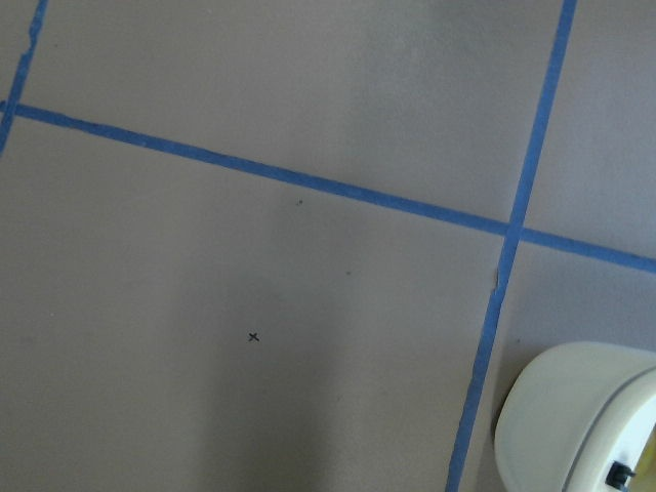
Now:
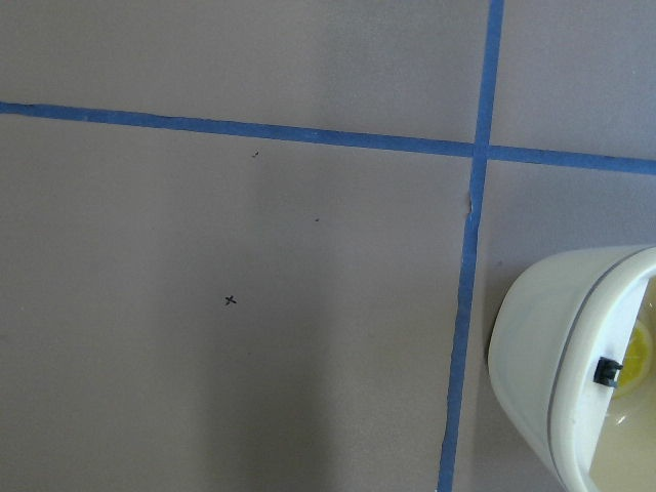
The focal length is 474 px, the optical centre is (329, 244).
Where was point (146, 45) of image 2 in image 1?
[212, 85]
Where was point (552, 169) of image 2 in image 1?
[579, 259]
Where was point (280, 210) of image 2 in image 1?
[315, 258]
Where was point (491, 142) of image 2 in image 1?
[525, 225]
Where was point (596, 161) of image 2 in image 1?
[621, 257]
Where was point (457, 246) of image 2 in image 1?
[479, 318]
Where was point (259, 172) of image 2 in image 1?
[301, 219]
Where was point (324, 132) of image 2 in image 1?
[367, 191]
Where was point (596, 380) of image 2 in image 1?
[607, 482]
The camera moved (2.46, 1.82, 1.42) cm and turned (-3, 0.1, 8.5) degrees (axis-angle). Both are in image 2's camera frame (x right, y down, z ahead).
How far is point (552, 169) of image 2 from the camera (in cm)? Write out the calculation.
Match in image 1: (579, 259)
Lens distortion: small
Without the rotation = (579, 259) rotated by (3, -0.1, -8.5) degrees = (576, 197)
Shift in y = 197 - 169 = 28 px
Pixels from centre = 197 - 244 = -47 px
Depth = (focal length · move down - pixels from centre · move ahead) / shift = (474 · 1.82 - (-47) · 1.42) / 28 = (862.68 - (-66.74)) / 28 = 929.42 / 28 = 33.2 cm
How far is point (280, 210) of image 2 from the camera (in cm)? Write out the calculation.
Match in image 1: (315, 258)
Lens distortion: small
Without the rotation = (315, 258) rotated by (3, -0.1, -8.5) degrees = (315, 235)
Shift in x = 315 - 280 = 35 px
Pixels from centre = 315 - 329 = -14 px
Depth = (focal length · move right - pixels from centre · move ahead) / shift = (474 · 2.46 - (-14) · 1.42) / 35 = (1166.04 - (-19.88)) / 35 = 1185.92 / 35 = 33.9 cm
